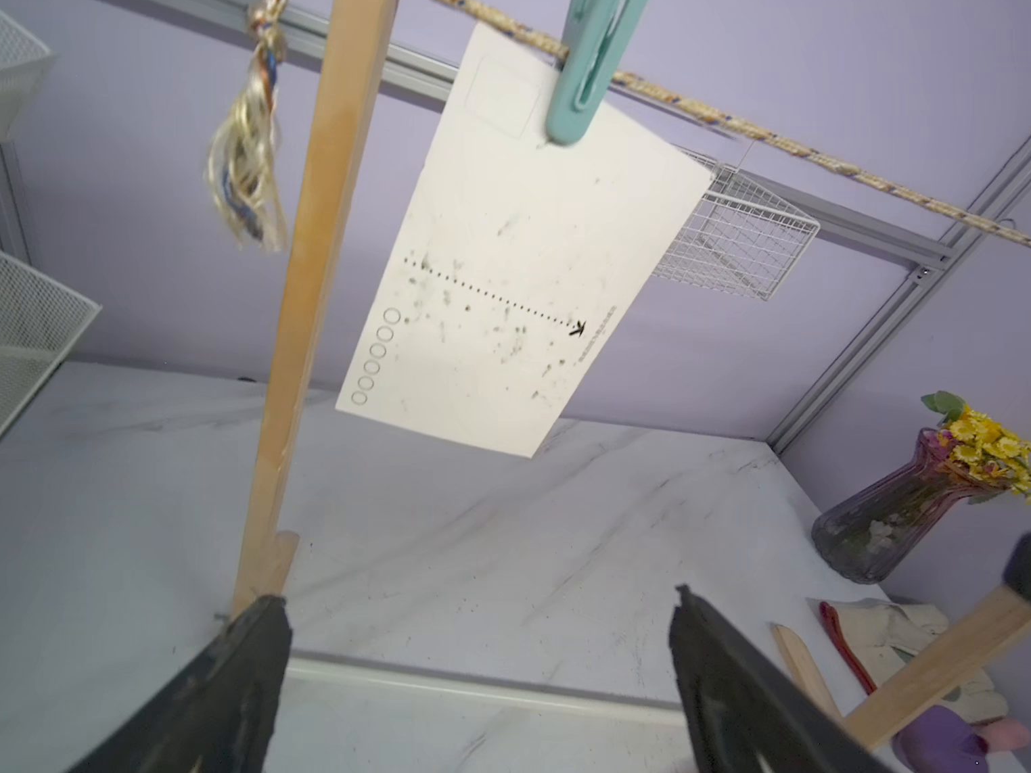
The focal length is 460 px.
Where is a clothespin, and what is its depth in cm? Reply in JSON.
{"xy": [586, 78], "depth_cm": 12.7}
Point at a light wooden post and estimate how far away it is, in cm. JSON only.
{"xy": [373, 5], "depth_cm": 11.1}
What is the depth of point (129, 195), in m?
0.478
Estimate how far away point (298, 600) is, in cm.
41.9
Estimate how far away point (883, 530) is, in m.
0.627
